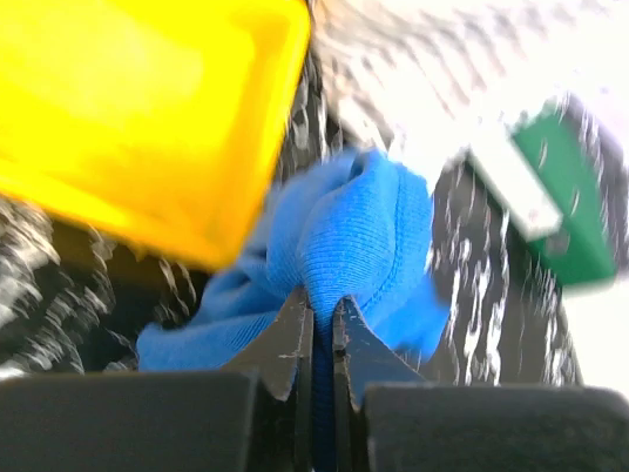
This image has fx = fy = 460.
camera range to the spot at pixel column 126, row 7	36 centimetres
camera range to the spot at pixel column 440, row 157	47 centimetres
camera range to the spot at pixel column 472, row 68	39 centimetres
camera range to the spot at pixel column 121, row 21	36 centimetres
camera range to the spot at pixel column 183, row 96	37 centimetres
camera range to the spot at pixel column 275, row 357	9 centimetres
